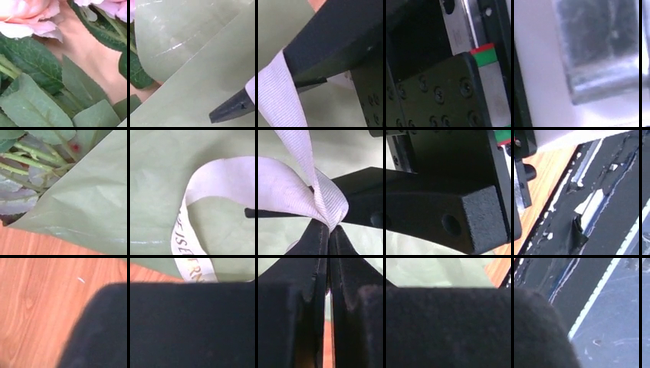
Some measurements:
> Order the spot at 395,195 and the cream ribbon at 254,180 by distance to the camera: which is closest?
The spot at 395,195 sits closer.
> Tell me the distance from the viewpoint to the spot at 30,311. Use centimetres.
Approximately 29.0 cm.
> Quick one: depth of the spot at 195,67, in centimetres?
Somewhere near 17.7 cm.
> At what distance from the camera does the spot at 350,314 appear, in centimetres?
The spot at 350,314 sits about 4.3 cm away.
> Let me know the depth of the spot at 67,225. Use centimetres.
23.5 cm or so.
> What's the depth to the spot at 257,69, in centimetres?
Somewhere near 18.8 cm.
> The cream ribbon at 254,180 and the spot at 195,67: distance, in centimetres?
Best guess: 7.0 cm.
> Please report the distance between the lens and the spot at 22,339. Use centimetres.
It's roughly 29.5 cm from the lens.
